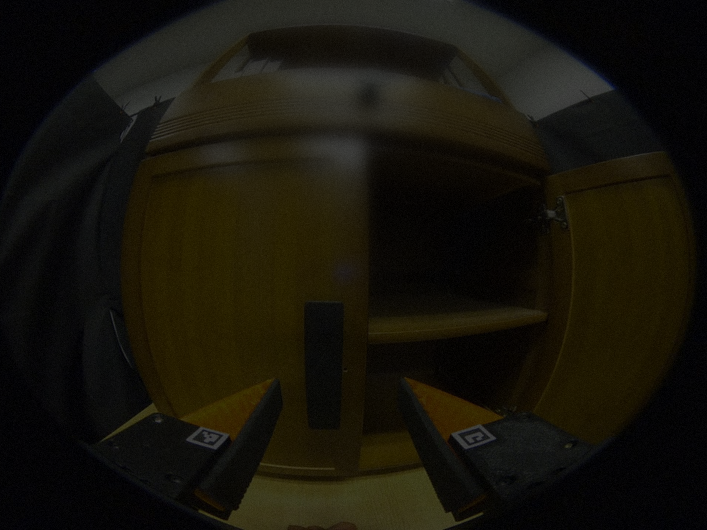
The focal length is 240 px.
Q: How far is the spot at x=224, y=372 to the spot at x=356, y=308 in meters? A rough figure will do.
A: 0.16
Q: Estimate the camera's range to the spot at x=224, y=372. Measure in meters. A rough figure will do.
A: 0.19
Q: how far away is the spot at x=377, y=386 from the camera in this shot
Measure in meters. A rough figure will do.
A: 0.55
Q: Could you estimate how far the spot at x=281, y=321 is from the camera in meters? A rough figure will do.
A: 0.20
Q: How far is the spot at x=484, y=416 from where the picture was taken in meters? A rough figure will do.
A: 0.08
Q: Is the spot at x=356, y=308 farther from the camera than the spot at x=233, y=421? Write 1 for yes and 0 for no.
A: 1
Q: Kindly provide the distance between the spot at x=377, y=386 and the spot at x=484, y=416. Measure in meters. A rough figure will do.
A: 0.55
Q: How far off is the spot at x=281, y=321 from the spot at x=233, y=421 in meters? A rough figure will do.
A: 0.13
